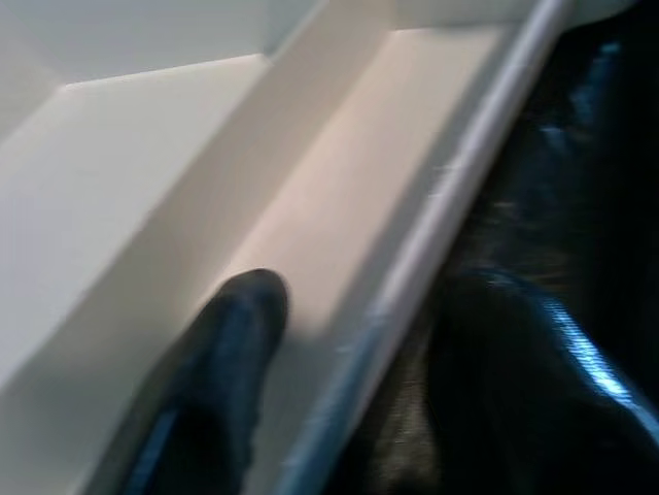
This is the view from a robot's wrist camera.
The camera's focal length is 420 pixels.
* **true distance the point at (427, 468) to the point at (256, 400):** 4.0 centimeters
* **camera range to the point at (599, 129):** 12.0 centimeters
* **range to the point at (427, 468):** 8.8 centimeters
